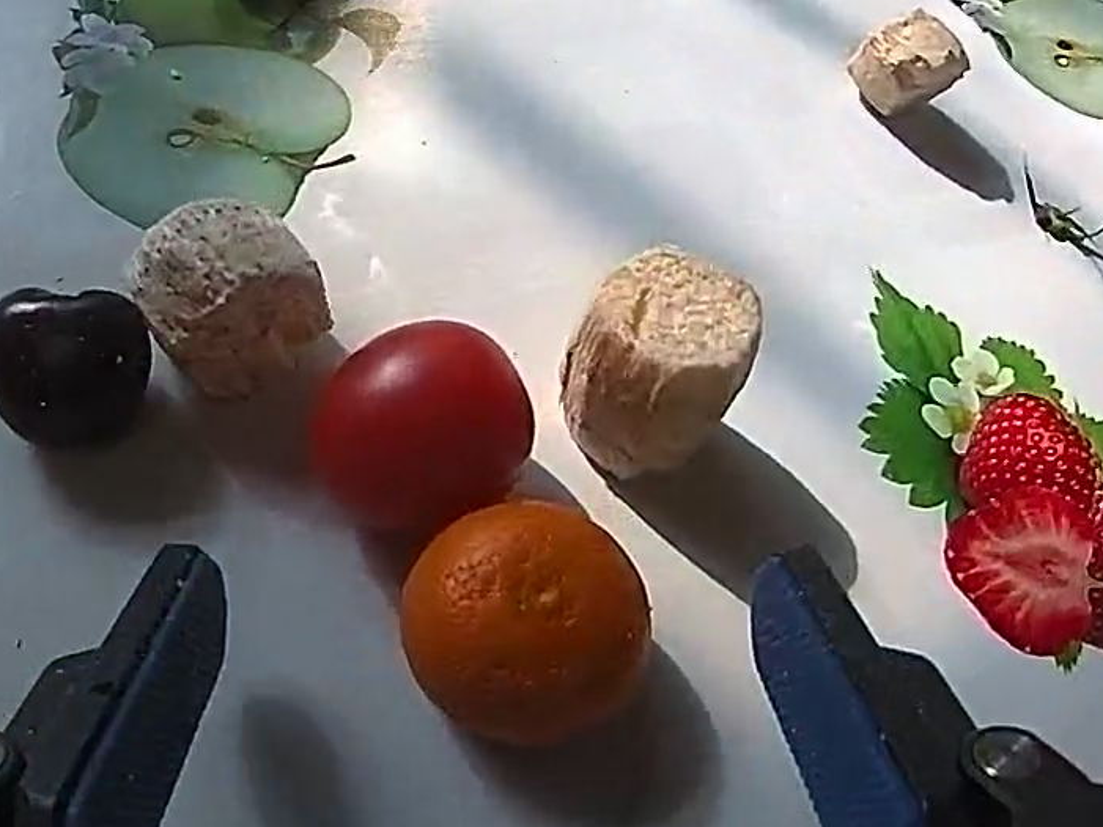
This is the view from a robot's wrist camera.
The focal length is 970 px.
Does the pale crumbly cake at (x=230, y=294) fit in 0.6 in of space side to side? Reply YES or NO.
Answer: NO
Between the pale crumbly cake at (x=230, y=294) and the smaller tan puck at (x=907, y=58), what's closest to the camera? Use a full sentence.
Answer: Of the pale crumbly cake at (x=230, y=294) and the smaller tan puck at (x=907, y=58), the lower depth value goes to the pale crumbly cake.
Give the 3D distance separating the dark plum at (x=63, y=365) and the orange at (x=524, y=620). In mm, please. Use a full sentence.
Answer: Taking depth into account, the dark plum at (x=63, y=365) and the orange at (x=524, y=620) are 75 mm apart.
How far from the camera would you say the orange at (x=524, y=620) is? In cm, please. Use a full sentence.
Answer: In this image, the depth of the orange at (x=524, y=620) is roughly 11.5 cm.
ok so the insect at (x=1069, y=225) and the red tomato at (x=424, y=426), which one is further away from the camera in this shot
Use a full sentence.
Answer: From the camera's viewpoint, the farther of the insect at (x=1069, y=225) and the red tomato at (x=424, y=426) is the insect.
